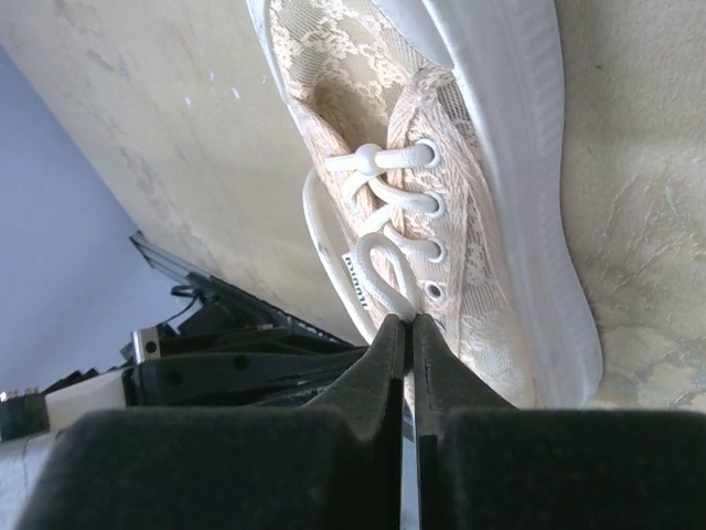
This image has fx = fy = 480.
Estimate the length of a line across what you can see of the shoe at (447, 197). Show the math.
Real size: about 9.8 cm
Edge pixels: (306, 217), (558, 183)
Size in the image = sqrt((558 - 306)^2 + (217 - 183)^2) = 254 px
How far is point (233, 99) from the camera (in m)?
0.29
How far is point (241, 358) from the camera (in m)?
0.25
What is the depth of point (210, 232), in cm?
48.6
